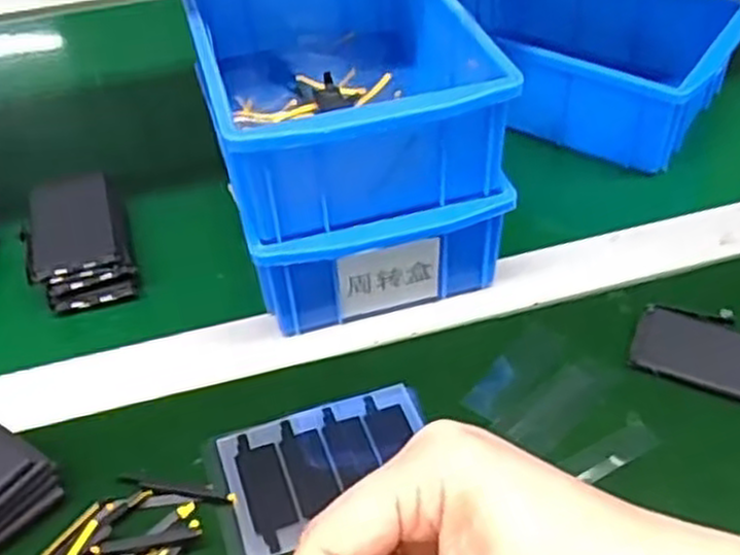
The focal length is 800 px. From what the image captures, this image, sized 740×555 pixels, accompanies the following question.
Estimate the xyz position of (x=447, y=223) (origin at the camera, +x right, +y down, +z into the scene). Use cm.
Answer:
(3.8, -2.6, 39.8)

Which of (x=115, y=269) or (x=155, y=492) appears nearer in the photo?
(x=155, y=492)

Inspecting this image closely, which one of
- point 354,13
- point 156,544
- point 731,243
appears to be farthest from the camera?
point 354,13

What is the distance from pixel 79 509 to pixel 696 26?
0.507m

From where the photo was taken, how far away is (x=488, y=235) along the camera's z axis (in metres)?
0.417

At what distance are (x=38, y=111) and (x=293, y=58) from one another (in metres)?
0.263

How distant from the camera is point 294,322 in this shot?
1.374 feet

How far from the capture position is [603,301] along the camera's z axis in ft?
1.458

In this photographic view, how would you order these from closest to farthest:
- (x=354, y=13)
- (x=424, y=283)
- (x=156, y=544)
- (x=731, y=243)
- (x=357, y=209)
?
(x=156, y=544)
(x=357, y=209)
(x=424, y=283)
(x=731, y=243)
(x=354, y=13)

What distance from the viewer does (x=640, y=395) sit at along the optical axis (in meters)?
0.388

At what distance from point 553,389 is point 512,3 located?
36.8 cm

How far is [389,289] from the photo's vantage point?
42.6cm

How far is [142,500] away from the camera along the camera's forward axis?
14.07 inches

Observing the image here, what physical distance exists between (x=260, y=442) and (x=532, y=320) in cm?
16.0

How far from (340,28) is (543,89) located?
0.136 metres

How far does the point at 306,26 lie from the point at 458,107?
0.191 meters

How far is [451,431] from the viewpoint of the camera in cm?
21.0

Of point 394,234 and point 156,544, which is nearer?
point 156,544

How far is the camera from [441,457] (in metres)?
0.203

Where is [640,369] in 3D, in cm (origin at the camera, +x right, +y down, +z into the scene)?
(13.9, 4.7, 40.0)

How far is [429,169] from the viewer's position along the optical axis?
0.382 metres

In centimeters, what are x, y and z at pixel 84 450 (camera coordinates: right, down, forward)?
(-13.3, 8.1, 37.7)

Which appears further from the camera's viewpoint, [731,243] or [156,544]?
[731,243]
